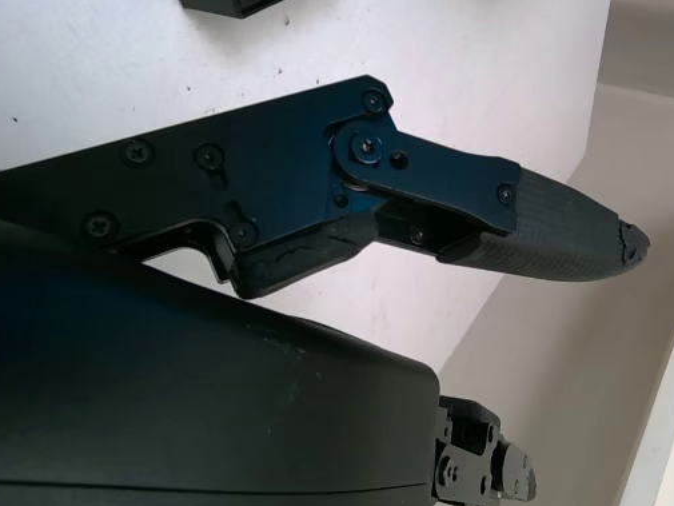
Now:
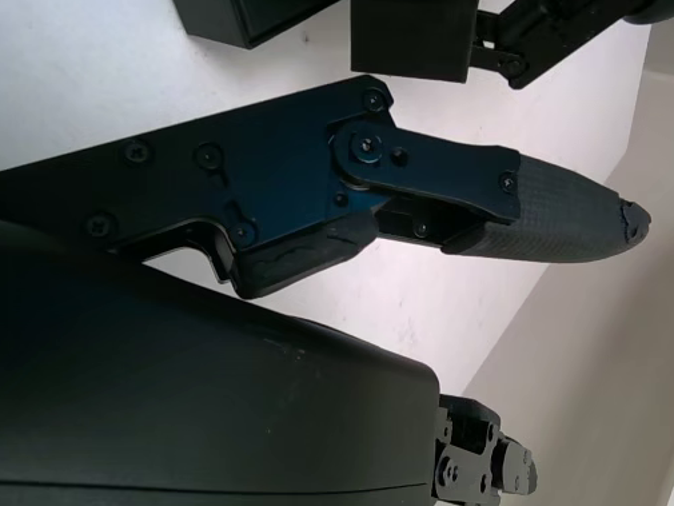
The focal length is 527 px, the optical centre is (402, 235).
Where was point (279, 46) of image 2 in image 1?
[264, 26]
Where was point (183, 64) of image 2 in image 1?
[179, 36]
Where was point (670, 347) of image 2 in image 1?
[628, 339]
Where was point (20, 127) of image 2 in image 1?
[35, 79]
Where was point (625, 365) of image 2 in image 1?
[586, 356]
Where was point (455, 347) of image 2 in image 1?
[425, 335]
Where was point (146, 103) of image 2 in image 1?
[145, 68]
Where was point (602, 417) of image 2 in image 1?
[565, 405]
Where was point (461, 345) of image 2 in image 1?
[430, 333]
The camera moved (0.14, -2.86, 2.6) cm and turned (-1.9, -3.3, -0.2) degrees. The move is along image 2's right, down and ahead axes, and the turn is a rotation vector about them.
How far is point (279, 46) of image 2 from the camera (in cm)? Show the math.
Match in image 1: (264, 26)
Lens distortion: small
Without the rotation = (264, 26) rotated by (1.9, 3.3, 0.2) degrees = (295, 8)
Disparity in y = 8 − 46 = -38 px
Pixels from centre = 8 − 235 = -227 px
Depth = (focal length × move down − pixels from centre × move ahead) ÷ disparity = (527 × (-2.86) − (-227) × 2.6) ÷ (-38) = (-1507.22 − (-590.2)) ÷ (-38) = -917.02 ÷ (-38) = 24.1 cm
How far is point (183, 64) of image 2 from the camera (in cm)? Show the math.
Match in image 1: (179, 36)
Lens distortion: small
Without the rotation = (179, 36) rotated by (1.9, 3.3, 0.2) degrees = (212, 20)
Disparity in y = 20 − 64 = -44 px
Pixels from centre = 20 − 235 = -215 px
Depth = (focal length × move down − pixels from centre × move ahead) ÷ disparity = (527 × (-2.86) − (-215) × 2.6) ÷ (-44) = (-1507.22 − (-559)) ÷ (-44) = -948.22 ÷ (-44) = 21.6 cm
